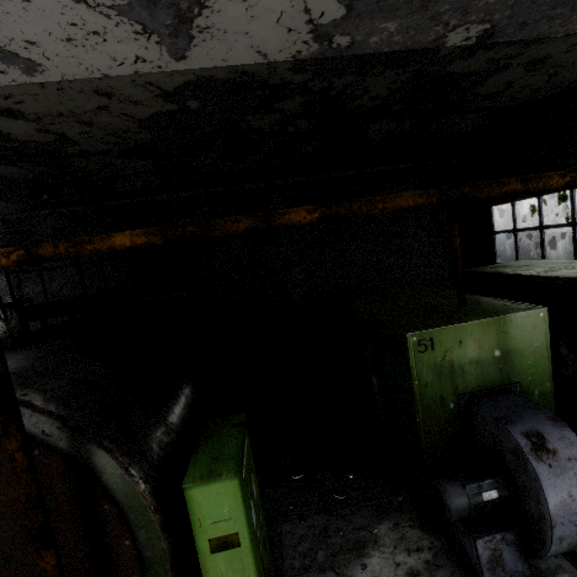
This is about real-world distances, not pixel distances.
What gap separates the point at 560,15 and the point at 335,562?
816 cm

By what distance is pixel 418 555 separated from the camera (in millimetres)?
5004

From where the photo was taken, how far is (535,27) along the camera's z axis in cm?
554

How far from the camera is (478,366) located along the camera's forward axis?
16.6 feet

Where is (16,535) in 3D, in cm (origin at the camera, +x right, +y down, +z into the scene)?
(-214, 198, 325)

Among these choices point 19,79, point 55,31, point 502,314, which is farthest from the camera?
point 19,79

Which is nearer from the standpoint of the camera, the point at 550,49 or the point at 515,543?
the point at 515,543

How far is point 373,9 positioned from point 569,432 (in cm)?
535

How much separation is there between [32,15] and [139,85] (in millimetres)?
1779

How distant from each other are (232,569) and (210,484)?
836 mm

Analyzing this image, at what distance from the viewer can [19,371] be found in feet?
12.1

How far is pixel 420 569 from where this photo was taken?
15.7 ft

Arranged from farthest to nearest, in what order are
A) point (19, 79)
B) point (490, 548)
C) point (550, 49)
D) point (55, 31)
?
1. point (550, 49)
2. point (19, 79)
3. point (55, 31)
4. point (490, 548)

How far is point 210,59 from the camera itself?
5.43m

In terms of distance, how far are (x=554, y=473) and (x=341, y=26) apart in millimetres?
5699

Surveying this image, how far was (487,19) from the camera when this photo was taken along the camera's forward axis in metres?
5.17

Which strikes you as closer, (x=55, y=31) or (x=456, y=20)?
(x=55, y=31)

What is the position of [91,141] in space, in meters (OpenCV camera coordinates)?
(-3.70, -2.77, 8.03)

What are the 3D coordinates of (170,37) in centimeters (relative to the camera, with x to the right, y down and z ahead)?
(-133, -289, 483)

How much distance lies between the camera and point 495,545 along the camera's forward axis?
13.6ft

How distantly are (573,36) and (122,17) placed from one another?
6.49 m

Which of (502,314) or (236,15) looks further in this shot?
(502,314)

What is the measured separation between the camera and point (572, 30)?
18.8 feet
